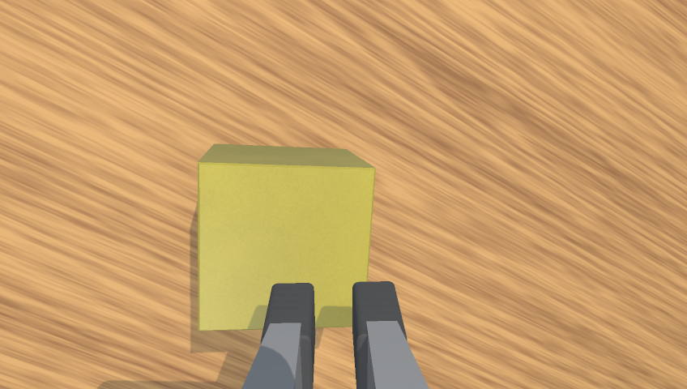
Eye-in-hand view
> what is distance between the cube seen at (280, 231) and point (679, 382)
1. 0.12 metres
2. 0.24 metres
2
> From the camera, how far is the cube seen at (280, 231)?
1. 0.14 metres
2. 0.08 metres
1
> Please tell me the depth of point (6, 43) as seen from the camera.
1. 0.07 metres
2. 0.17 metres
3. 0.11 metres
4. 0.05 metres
2
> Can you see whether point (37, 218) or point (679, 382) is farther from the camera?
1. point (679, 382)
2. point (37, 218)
1
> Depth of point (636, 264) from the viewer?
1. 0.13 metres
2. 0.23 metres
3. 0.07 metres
2
